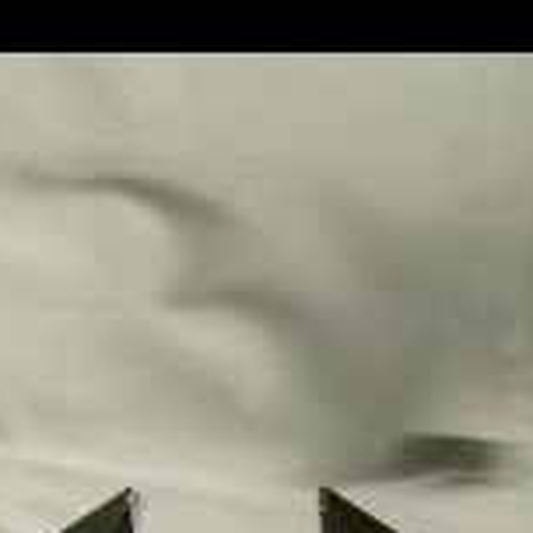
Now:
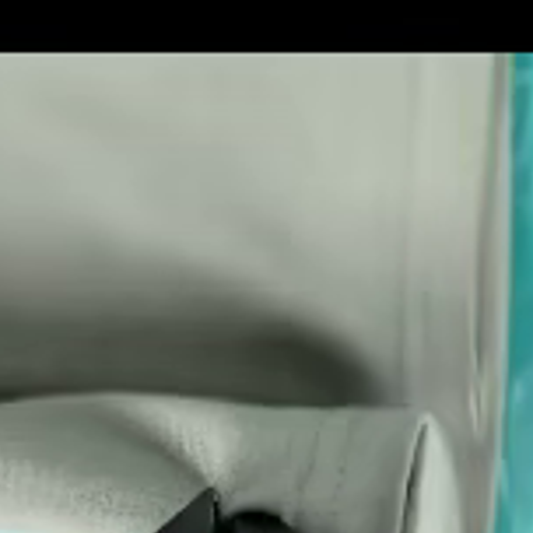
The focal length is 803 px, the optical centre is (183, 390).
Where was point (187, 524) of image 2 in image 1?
on the gripper
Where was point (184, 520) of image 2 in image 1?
on the gripper
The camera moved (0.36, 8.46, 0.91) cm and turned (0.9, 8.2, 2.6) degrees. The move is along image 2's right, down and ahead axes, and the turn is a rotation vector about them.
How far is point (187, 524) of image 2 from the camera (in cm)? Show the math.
In image 1: it moves with the camera, so can't triangulate
Depth by eye ≈ 14.6 cm
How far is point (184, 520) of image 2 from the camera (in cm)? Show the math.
In image 1: it moves with the camera, so can't triangulate
Depth by eye ≈ 14.8 cm
